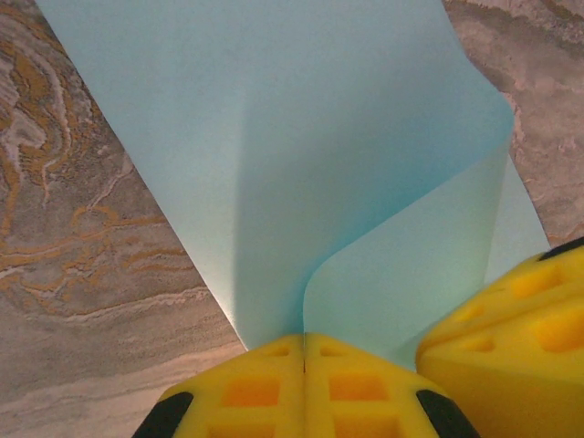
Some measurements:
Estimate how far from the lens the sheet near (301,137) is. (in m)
0.094 m

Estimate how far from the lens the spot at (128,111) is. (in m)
0.084 m

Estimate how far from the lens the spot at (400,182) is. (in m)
0.101 m

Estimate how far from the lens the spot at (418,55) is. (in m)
0.103 m

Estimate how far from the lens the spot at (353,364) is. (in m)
0.072 m

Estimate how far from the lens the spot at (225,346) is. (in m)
0.090 m

